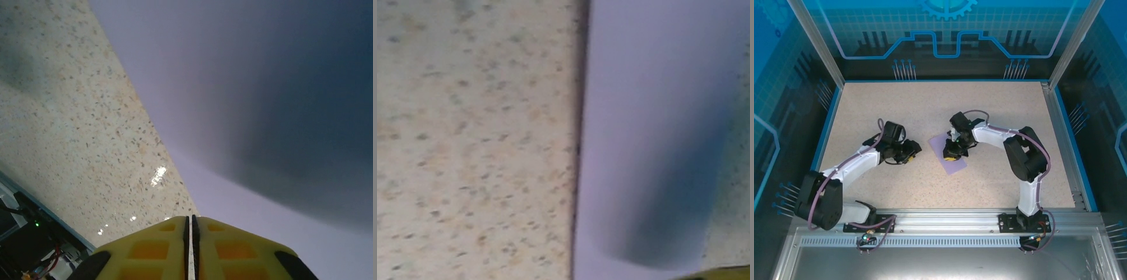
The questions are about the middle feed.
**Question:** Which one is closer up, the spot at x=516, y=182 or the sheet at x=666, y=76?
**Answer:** The spot at x=516, y=182 is the nearer one.

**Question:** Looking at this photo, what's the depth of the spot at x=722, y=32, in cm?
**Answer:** The depth is 23.8 cm.

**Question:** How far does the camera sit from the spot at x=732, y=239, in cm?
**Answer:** I'd say 30.0 cm.

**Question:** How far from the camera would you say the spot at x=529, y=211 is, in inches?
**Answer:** About 7.3 in from the camera.

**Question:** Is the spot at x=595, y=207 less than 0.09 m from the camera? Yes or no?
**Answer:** no

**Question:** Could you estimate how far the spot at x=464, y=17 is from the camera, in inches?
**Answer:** Approximately 5.9 in.

